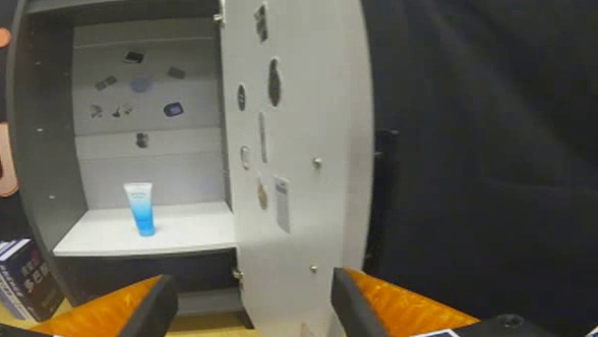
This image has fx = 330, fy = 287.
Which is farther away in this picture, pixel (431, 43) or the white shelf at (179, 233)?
Pixel (431, 43), I'd say.
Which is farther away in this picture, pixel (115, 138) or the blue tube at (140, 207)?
Pixel (115, 138), I'd say.
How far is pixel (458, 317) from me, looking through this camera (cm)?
Looks like 10.0 centimetres.
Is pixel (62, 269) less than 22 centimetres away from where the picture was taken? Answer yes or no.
No
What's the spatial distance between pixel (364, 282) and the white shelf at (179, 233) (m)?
approx 0.560 metres
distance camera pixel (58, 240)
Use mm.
Roughly 518 millimetres from the viewpoint.
